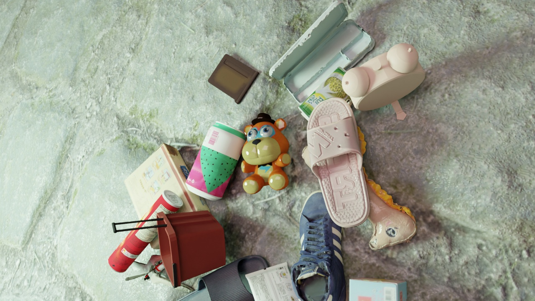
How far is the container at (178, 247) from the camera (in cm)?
77.3
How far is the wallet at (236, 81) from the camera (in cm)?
95.1
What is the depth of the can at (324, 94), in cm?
78.4
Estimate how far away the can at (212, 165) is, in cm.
86.5
